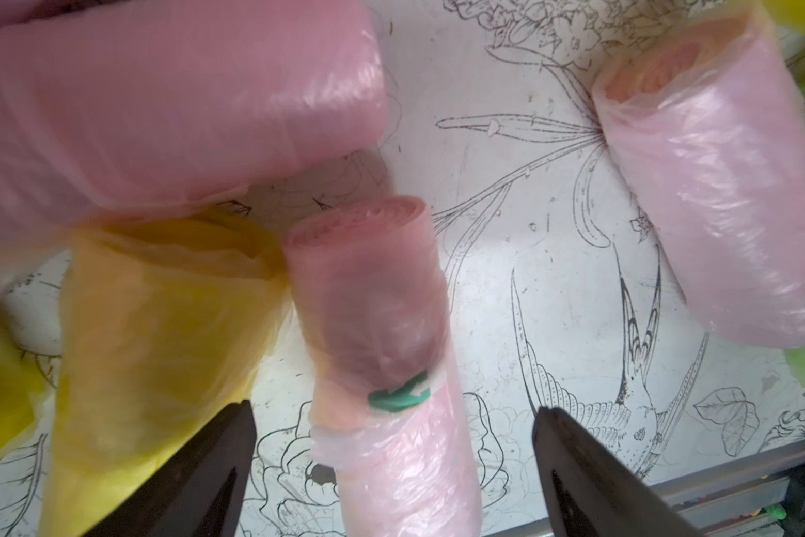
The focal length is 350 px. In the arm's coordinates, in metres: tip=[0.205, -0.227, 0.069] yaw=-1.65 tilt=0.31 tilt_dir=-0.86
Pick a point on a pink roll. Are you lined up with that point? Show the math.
Pink roll: pixel (378, 333)
Spot straight below the gripper: (388, 393)
Gap right in the image ≈ -0.003 m
Gap up in the image ≈ 0.019 m
Image right, in the arm's axes = (cos(yaw), sin(yaw)) = (cos(-1.65), sin(-1.65)) = (-0.079, -0.997)
Image up, in the arm's axes = (-sin(yaw), cos(yaw)) = (0.997, -0.079)
Move = gap right × image right + gap up × image up = -0.003 × (-0.079, -0.997) + 0.019 × (0.997, -0.079) = (0.019, 0.001) m
Goal = tip + move = (0.205, -0.227) + (0.019, 0.001) = (0.224, -0.226) m
Distance to move = √(0.019² + 0.001²) = 0.019 m
Lined up (within 0.02 m)? 0.019 < 0.02, so yes
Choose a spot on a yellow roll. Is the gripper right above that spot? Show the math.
Yellow roll: pixel (159, 333)
Spot straight below the gripper: (388, 393)
Gap right in the image ≈ -0.058 m
Gap up in the image ≈ 0.027 m
Image right, in the arm's axes = (cos(yaw), sin(yaw)) = (cos(-1.65), sin(-1.65)) = (-0.079, -0.997)
Image up, in the arm's axes = (-sin(yaw), cos(yaw)) = (0.997, -0.079)
Move = gap right × image right + gap up × image up = -0.058 × (-0.079, -0.997) + 0.027 × (0.997, -0.079) = (0.032, 0.056) m
Goal = tip + move = (0.205, -0.227) + (0.032, 0.056) = (0.237, -0.171) m
Distance to move = √(0.032² + 0.056²) = 0.064 m
Lined up (within 0.02 m)? 0.064 ≥ 0.02, so no
